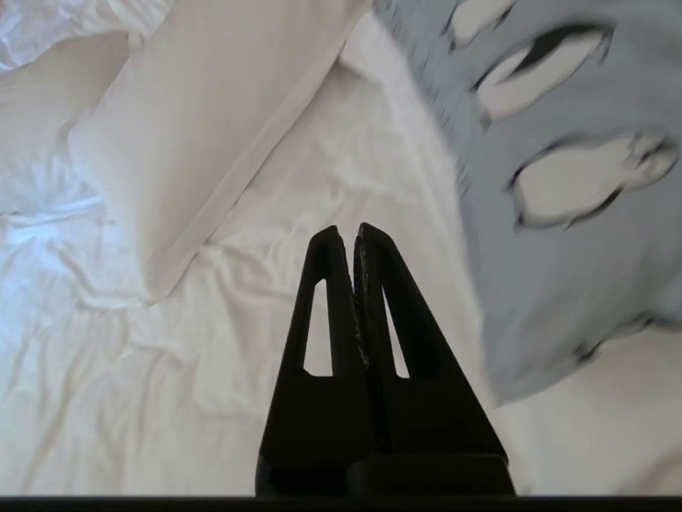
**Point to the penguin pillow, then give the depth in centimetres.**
(608, 234), 36.9 cm

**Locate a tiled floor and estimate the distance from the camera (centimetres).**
The camera can't see the tiled floor from here.

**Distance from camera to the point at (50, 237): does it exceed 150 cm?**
No.

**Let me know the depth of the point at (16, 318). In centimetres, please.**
Maybe 99.7 cm.

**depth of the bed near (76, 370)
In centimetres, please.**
The depth is 85.3 cm.

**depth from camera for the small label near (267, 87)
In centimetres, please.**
The camera can't see the small label from here.

